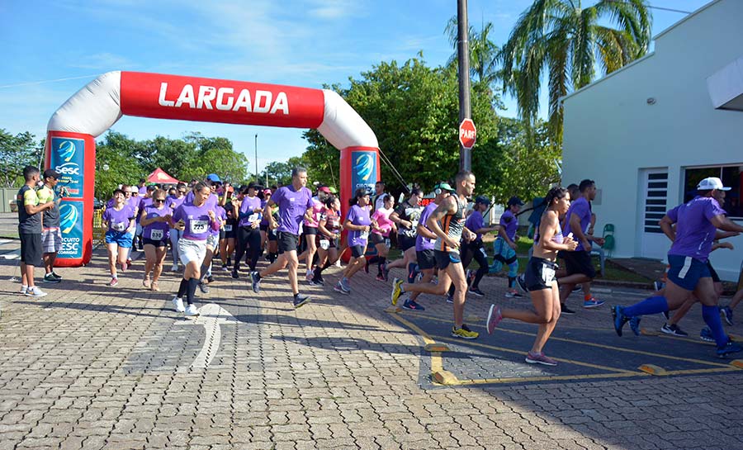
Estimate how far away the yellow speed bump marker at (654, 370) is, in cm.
520.9
